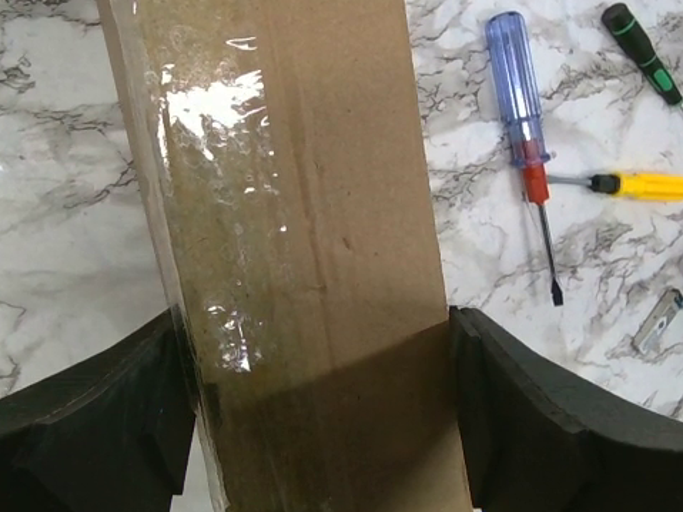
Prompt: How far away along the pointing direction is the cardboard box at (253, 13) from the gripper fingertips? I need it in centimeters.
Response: 2.7cm

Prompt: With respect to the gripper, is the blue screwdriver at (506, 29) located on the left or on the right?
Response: right

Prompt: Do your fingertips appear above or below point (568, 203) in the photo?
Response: below

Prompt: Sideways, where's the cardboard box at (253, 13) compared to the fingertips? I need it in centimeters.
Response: left by 1.4cm

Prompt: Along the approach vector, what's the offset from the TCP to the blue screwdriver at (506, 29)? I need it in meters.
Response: 0.244m

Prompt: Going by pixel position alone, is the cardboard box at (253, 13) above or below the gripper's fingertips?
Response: above

